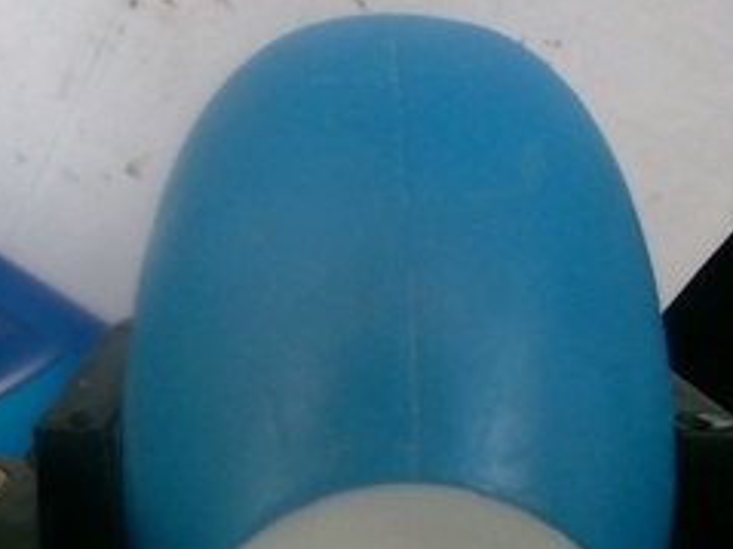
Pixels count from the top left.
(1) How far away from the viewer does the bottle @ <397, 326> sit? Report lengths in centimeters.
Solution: 6.8 cm.
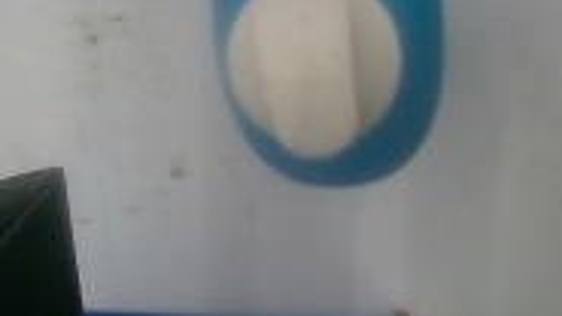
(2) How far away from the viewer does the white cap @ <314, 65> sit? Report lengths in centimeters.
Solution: 11.5 cm.
